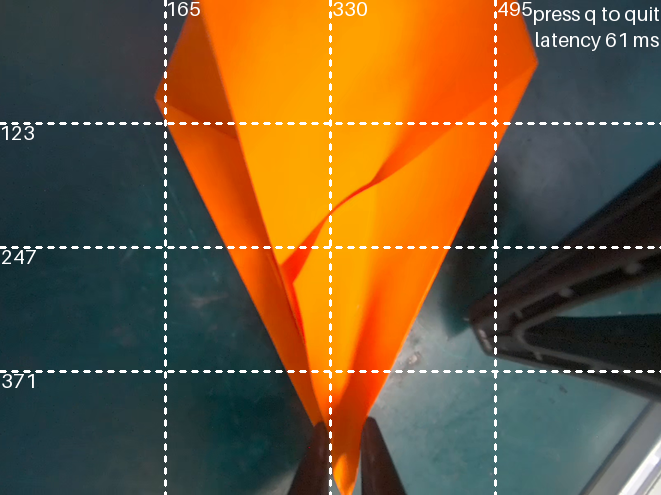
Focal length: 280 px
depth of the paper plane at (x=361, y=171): 7.5 centimetres
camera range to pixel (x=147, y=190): 8.3 centimetres
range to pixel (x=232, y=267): 8.9 centimetres
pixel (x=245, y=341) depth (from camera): 9.1 centimetres
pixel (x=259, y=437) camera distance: 9.3 centimetres
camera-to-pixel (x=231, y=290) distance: 8.9 centimetres
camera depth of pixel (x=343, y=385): 8.9 centimetres
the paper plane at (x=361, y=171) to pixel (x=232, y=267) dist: 4.8 centimetres
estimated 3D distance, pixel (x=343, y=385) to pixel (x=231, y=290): 4.7 centimetres
